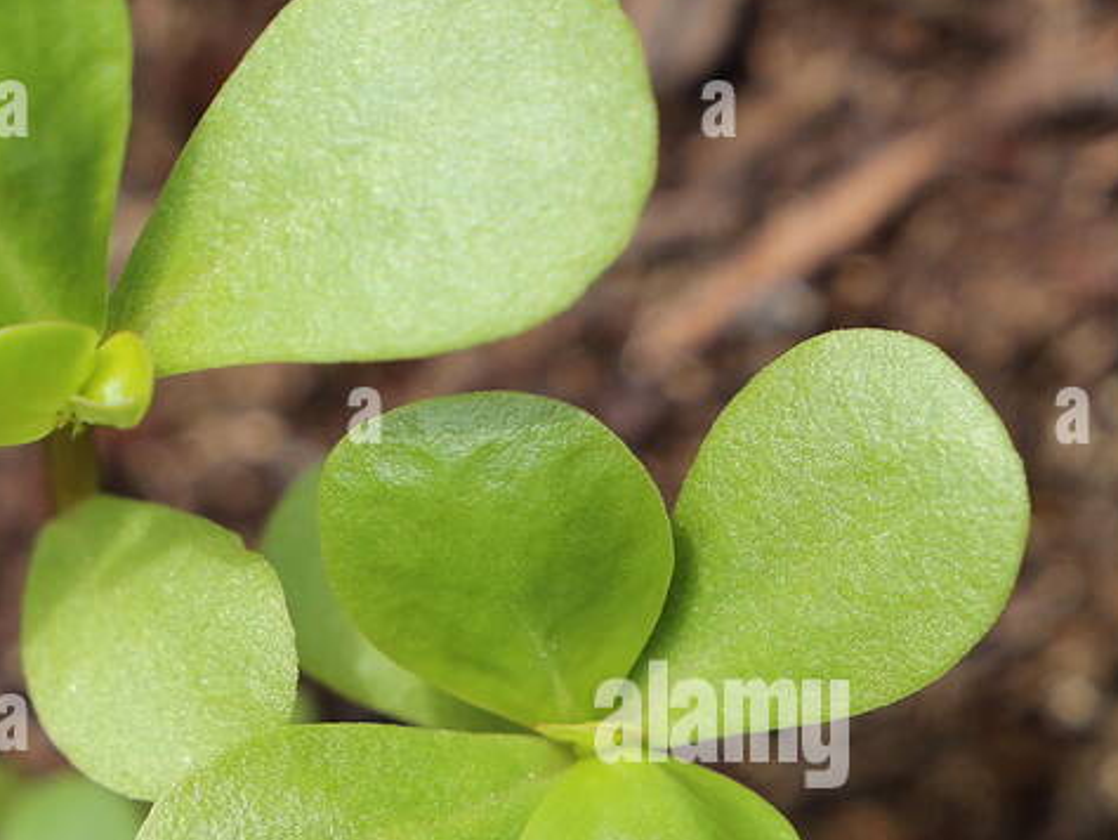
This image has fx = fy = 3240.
Let me know the depth of the young green plant near column 576, row 727. Use a full sentence.
=> From the viewpoint of this photo, the young green plant near column 576, row 727 is 0.117 m away.
